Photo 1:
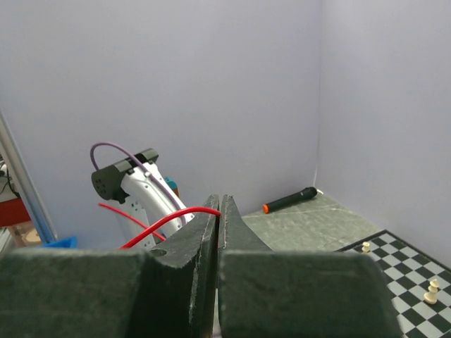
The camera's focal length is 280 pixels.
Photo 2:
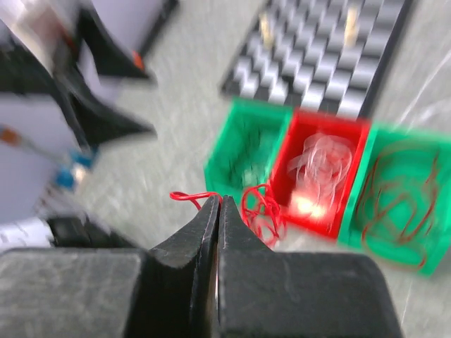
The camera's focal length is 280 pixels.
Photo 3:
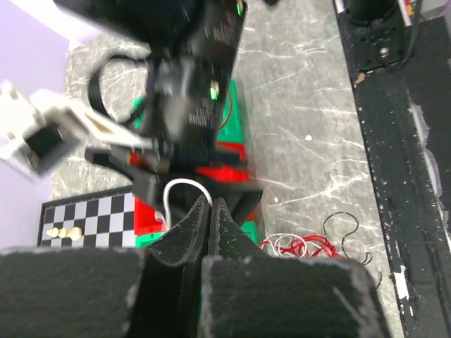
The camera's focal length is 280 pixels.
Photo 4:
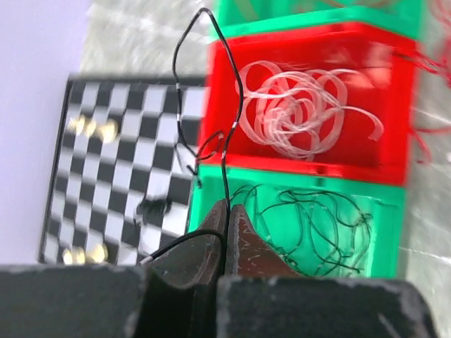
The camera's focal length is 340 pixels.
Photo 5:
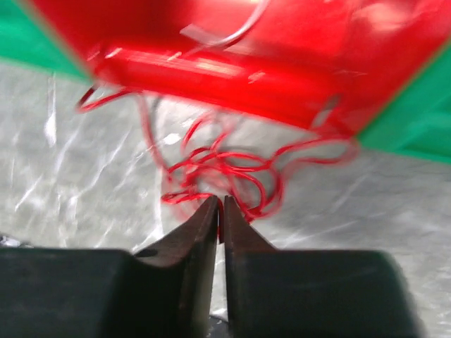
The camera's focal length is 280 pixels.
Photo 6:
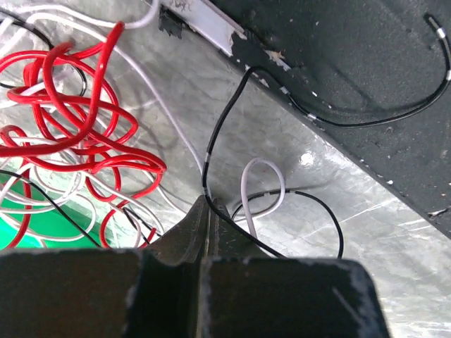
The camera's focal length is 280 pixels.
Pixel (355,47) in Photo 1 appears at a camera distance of 0.871 metres.
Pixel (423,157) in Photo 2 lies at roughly 0.414 metres from the camera.
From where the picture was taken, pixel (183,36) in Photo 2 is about 0.778 metres away.
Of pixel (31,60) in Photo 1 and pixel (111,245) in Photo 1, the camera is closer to pixel (31,60) in Photo 1.
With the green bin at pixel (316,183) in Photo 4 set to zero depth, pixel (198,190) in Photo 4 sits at 0.065 metres.
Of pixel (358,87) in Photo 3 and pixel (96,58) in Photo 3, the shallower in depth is pixel (358,87) in Photo 3.
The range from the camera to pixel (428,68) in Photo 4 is 0.287 metres.
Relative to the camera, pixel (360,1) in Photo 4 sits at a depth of 0.325 metres.
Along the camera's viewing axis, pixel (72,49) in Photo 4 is 0.584 metres out.
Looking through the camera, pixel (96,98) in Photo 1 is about 0.769 metres away.
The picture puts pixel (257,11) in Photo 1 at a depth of 0.873 metres.
